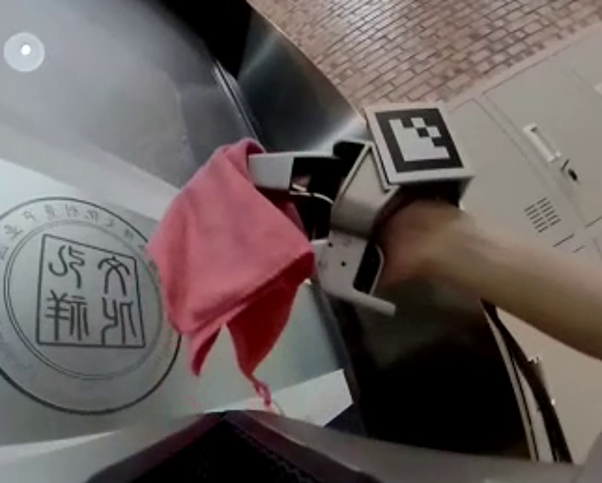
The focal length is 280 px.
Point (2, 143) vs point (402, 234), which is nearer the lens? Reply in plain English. Between point (2, 143) and point (402, 234), the one more in the foreground is point (2, 143).
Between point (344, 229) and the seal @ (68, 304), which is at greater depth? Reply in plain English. From the camera's viewpoint, the farther of point (344, 229) and the seal @ (68, 304) is point (344, 229).
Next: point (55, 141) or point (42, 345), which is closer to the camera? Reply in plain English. Between point (55, 141) and point (42, 345), the one more in the foreground is point (42, 345).
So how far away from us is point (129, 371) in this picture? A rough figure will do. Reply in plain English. Point (129, 371) has a depth from the camera of 11 cm.
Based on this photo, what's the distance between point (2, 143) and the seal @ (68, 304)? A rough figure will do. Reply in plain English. The distance from point (2, 143) to the seal @ (68, 304) is 10 cm.
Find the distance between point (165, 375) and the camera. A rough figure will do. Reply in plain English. From the lens, point (165, 375) is about 13 cm away.
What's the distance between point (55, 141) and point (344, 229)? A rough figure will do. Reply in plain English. Going straight from point (55, 141) to point (344, 229) covers 20 cm.
